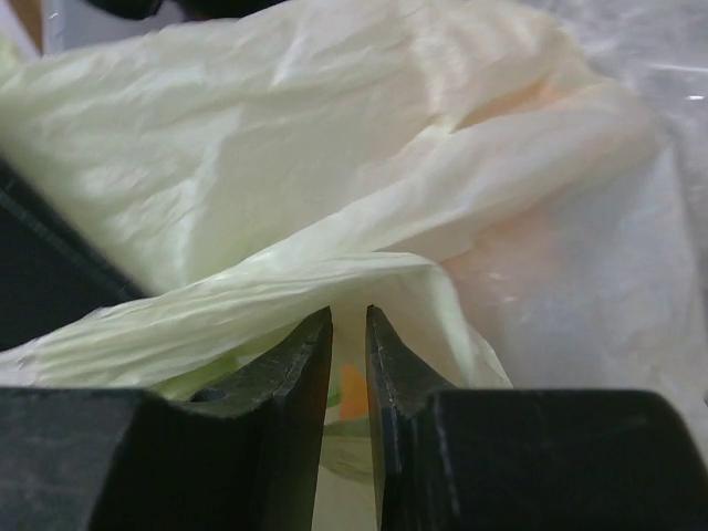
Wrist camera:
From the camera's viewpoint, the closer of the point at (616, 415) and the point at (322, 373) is the point at (616, 415).
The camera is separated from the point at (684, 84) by 7 inches.
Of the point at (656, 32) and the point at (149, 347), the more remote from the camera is the point at (656, 32).
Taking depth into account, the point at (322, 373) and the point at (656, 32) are 8 inches apart.
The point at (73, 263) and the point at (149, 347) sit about 1 inch from each other.
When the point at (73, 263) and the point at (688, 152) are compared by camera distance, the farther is the point at (688, 152).
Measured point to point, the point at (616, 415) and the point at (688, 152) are 8 inches apart.
